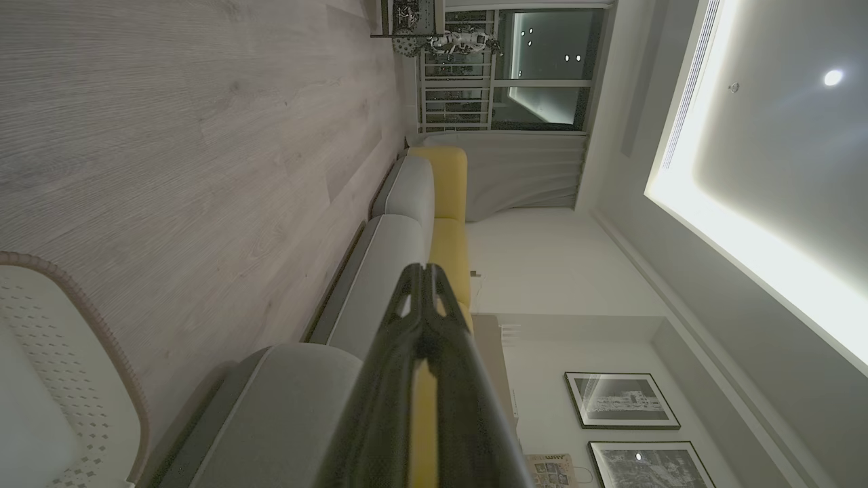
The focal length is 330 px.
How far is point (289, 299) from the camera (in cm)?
105.3
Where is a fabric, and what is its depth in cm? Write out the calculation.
Position in the image: (525, 165)
Edges: (498, 132), (500, 209)
Size in pixels = √((500 - 498)² + (209 - 132)²) = 77 px
True size ≈ 89.4 cm
Depth = focal length × true size / size in pixels = 330 × 89.4 / 77 = 383.1 cm
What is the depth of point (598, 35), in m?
3.577
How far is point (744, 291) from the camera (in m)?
2.258
